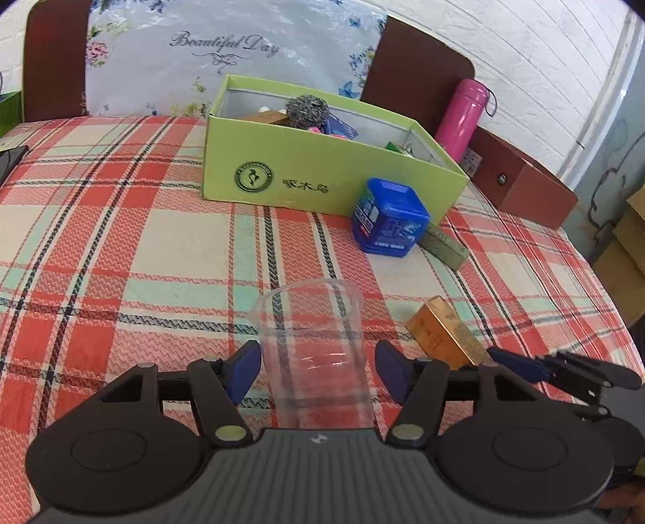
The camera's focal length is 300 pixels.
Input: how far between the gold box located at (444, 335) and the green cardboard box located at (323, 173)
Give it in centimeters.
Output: 17.7 centimetres
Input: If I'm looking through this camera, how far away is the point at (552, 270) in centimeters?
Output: 42.8 centimetres
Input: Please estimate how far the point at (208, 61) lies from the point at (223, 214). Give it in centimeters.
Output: 30.5 centimetres
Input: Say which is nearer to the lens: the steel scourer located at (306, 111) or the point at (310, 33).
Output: the steel scourer located at (306, 111)
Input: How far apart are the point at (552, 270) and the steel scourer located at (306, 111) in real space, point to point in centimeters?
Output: 49.6 centimetres
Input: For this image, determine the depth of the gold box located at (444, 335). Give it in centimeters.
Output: 20.5 centimetres
